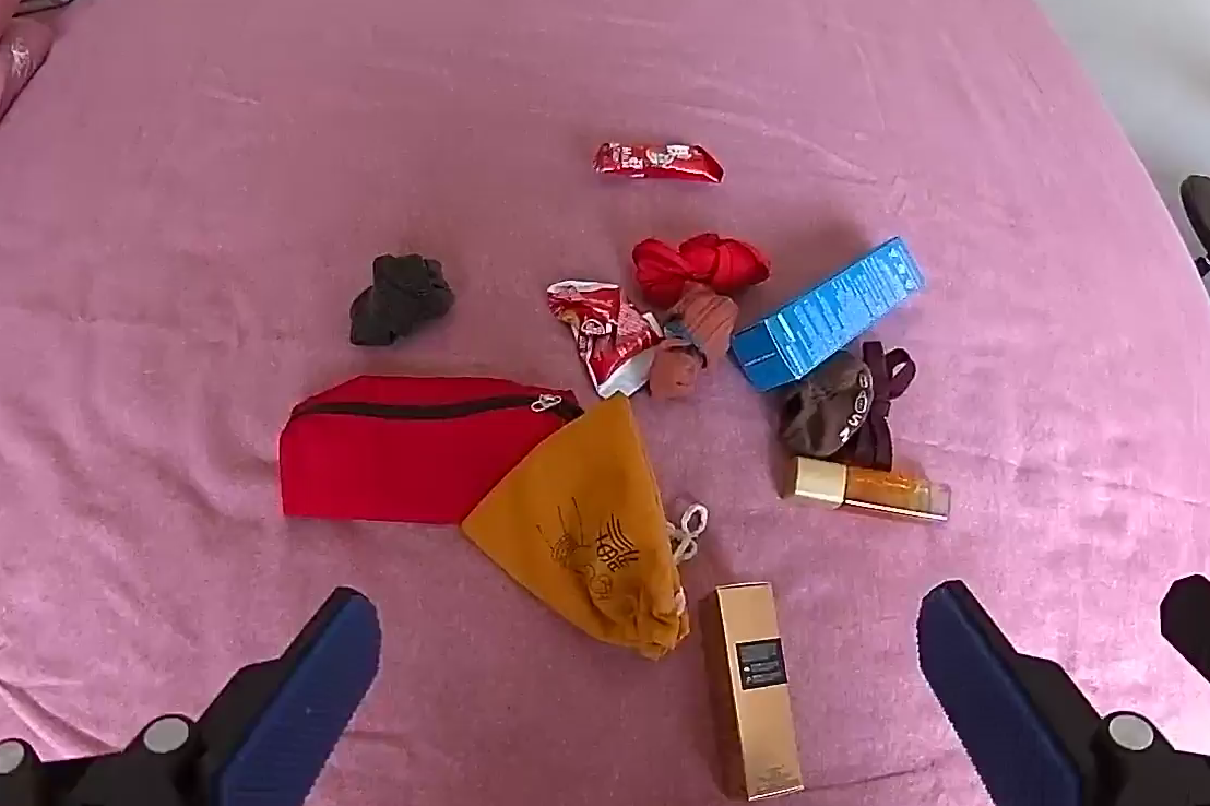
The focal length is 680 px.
teleop here, will the red candy wrapper at (612, 333) fit between the pads at 7 centimetres open? (yes/no)
Answer: yes
Need depth of the pink bedspread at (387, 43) from the camera. I need it in centimetres. Say it as you would aloud.
Answer: fifty-nine centimetres
Could you estimate how far the red candy wrapper at (612, 333) is from the camera (centimetres)? Say it as you would aloud.
Answer: forty-six centimetres
